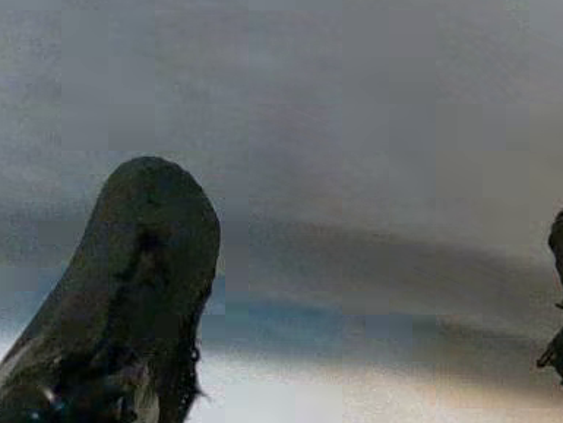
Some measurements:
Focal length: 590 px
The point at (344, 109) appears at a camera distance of 0.173 m.
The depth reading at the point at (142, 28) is 0.187 m.
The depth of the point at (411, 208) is 0.171 m.
